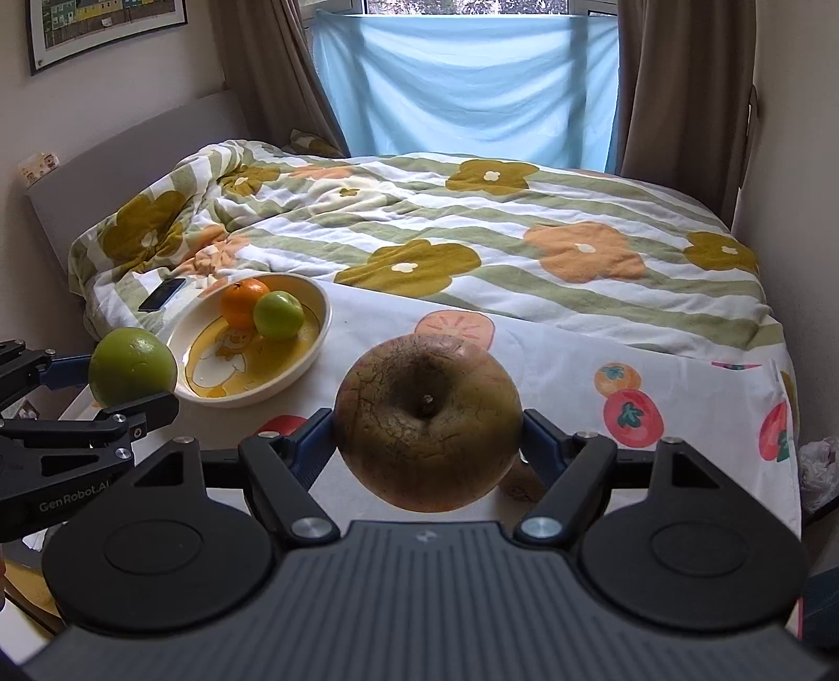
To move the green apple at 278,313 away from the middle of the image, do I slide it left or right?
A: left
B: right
A
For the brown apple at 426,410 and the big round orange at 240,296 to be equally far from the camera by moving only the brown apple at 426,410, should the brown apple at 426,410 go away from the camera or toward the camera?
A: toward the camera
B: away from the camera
B
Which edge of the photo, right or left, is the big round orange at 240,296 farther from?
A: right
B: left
A
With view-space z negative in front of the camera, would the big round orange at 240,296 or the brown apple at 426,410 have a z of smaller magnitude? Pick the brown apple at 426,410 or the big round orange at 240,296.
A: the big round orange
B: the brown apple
B
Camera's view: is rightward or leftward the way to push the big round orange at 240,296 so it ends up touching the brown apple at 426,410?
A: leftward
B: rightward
B
